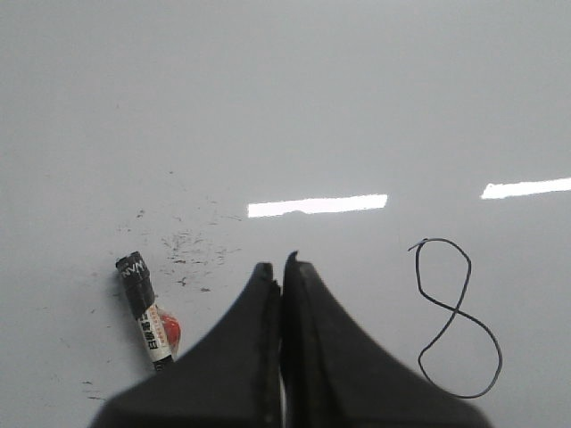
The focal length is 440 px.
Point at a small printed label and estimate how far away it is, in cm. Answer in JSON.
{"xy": [149, 321], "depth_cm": 32.6}
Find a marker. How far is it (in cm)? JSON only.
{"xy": [134, 271], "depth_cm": 32.5}
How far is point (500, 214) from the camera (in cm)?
40.4
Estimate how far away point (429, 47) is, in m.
0.409
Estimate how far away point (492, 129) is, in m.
0.412
